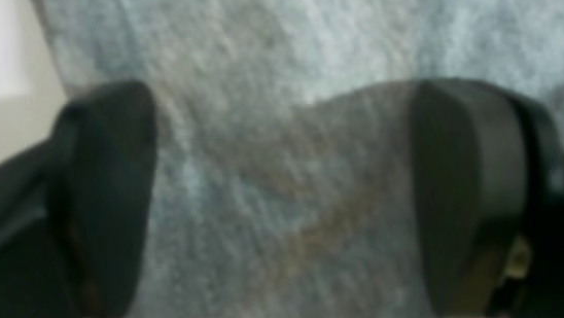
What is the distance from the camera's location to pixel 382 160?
4.35 inches

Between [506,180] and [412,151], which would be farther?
[412,151]

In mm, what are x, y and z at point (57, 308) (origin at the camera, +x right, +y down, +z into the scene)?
(-35, 23, 88)

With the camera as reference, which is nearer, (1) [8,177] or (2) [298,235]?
(1) [8,177]

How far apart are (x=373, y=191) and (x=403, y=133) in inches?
0.52

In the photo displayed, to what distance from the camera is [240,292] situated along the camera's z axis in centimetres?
11.9

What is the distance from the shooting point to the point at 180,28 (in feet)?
0.36

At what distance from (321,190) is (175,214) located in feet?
0.10

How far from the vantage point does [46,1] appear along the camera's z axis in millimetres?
127

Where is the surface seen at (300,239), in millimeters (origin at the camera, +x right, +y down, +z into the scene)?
(4, 17, 116)

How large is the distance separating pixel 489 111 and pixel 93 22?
80mm

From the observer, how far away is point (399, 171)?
0.363ft

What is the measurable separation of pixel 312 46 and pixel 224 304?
5.7 cm

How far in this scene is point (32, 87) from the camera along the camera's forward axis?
0.451ft

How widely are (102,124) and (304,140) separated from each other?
0.04 metres

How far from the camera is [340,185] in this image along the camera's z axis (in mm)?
112

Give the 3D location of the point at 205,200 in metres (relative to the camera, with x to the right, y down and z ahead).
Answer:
(-0.016, 0.008, 0.116)

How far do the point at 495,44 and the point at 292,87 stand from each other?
0.131 ft

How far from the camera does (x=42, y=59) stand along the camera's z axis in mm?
135

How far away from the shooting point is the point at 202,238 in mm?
118
